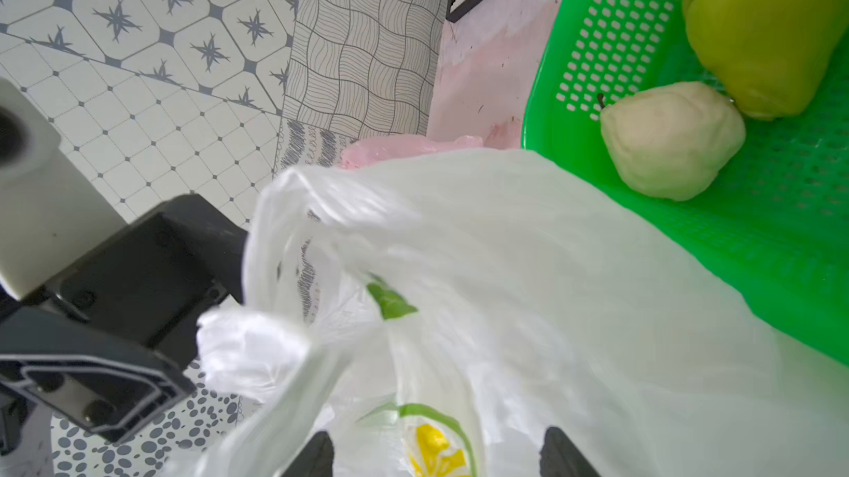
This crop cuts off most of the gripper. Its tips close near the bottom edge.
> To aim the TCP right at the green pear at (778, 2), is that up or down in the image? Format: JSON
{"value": "up"}
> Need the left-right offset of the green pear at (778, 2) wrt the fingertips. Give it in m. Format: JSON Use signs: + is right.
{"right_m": 0.175}
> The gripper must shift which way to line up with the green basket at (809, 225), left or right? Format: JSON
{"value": "right"}
